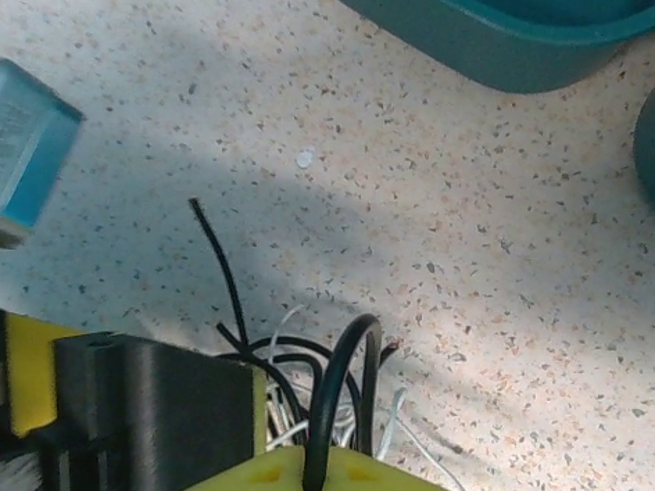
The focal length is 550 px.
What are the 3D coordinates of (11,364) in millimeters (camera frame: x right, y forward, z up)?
(-77, 128, -29)

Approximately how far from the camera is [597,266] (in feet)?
0.729

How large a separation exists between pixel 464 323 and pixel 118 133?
0.178 m

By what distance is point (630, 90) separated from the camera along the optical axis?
234mm

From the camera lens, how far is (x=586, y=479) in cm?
20.8

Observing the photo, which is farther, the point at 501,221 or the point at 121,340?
the point at 501,221

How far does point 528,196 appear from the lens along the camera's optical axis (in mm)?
230

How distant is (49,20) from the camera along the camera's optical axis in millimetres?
267

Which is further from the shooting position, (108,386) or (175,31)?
(175,31)

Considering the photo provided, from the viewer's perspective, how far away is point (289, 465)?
8.1 centimetres

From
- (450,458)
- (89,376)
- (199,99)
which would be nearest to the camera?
(89,376)

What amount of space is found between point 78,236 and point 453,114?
0.579 ft

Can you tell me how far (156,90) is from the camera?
25.5cm

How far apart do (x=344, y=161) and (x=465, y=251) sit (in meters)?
0.064

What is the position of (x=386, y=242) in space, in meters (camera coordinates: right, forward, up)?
(0.025, 0.232, 0.001)

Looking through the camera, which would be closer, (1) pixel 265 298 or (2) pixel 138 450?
(2) pixel 138 450

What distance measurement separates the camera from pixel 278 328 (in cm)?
22.9

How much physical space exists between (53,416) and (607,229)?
210 millimetres

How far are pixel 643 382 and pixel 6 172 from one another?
229mm

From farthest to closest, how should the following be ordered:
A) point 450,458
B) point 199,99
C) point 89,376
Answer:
1. point 199,99
2. point 450,458
3. point 89,376

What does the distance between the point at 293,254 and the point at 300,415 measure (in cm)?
6.8

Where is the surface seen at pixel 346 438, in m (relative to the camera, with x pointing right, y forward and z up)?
(0.007, 0.212, -0.077)

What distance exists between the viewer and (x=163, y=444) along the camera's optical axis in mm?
118
